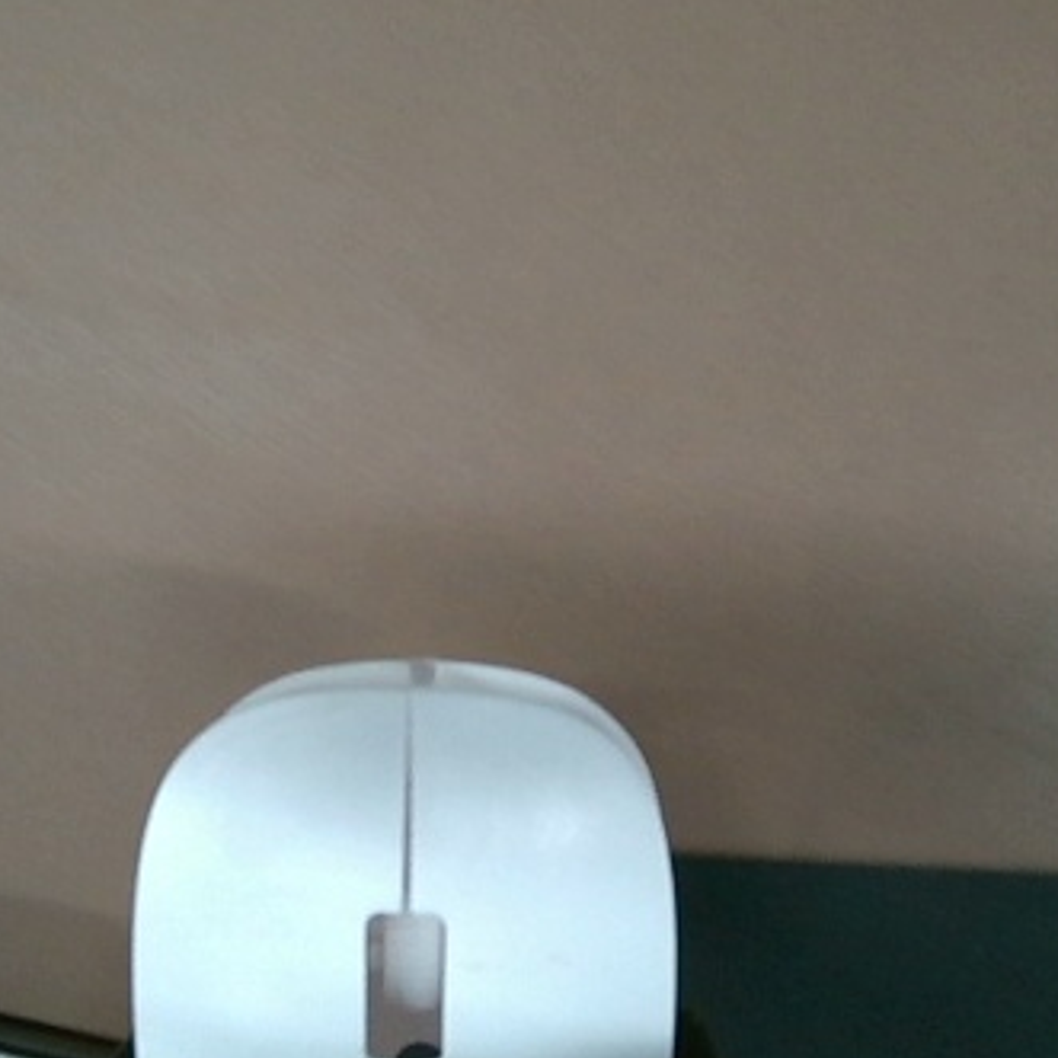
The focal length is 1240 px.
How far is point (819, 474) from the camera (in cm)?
19.5
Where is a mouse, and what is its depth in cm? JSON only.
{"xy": [404, 928], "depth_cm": 13.7}
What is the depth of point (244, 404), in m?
0.196
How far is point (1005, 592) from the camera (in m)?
0.196
